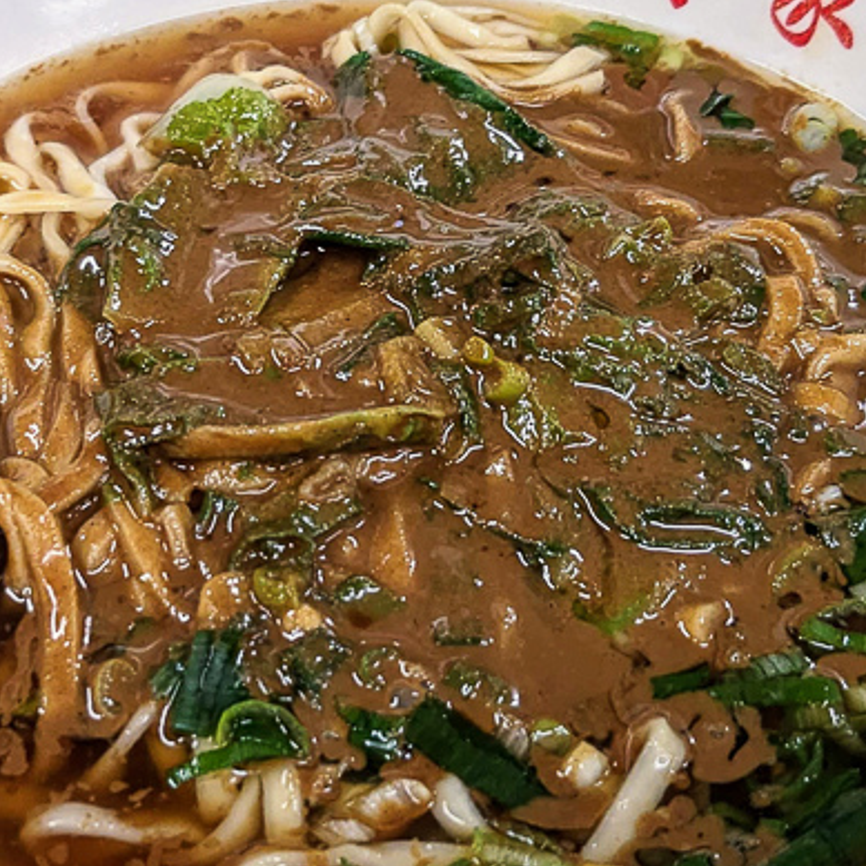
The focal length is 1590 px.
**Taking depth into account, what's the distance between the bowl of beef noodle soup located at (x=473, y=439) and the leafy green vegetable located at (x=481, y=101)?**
Approx. 0.06 metres

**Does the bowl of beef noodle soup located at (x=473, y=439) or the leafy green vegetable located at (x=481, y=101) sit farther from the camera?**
The leafy green vegetable

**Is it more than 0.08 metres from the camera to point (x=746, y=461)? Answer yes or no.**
Yes

